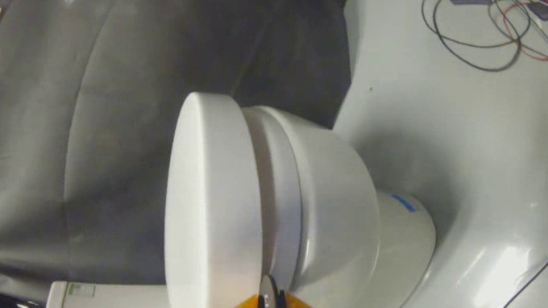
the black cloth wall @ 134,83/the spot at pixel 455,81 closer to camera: spot at pixel 455,81
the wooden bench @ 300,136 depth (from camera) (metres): wooden bench not found
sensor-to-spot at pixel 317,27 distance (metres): 0.668
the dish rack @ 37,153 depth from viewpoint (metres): no dish rack in this image
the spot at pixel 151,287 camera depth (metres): 0.477
